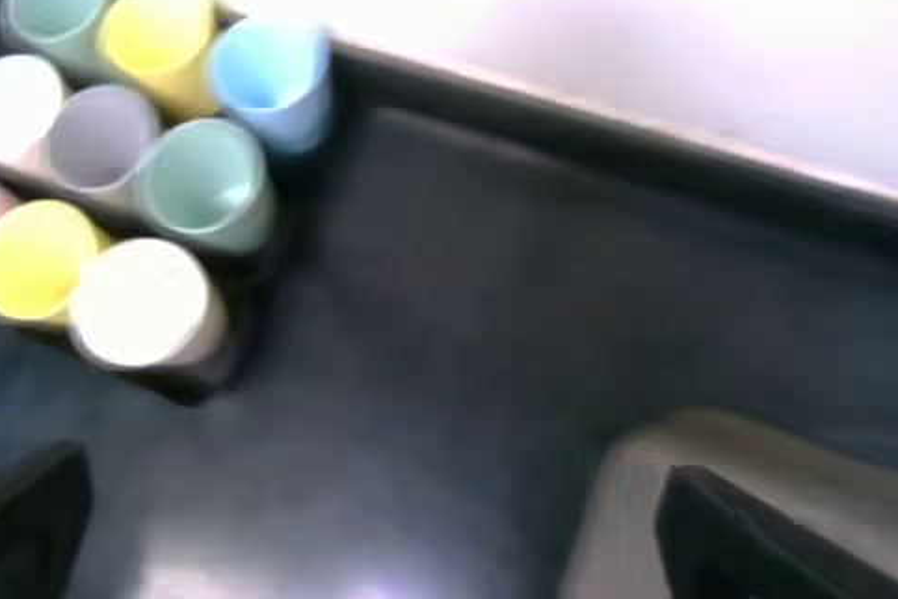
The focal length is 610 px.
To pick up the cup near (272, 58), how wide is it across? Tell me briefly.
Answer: Maybe 0.070 m.
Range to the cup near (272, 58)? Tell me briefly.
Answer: It's roughly 0.378 m from the lens.
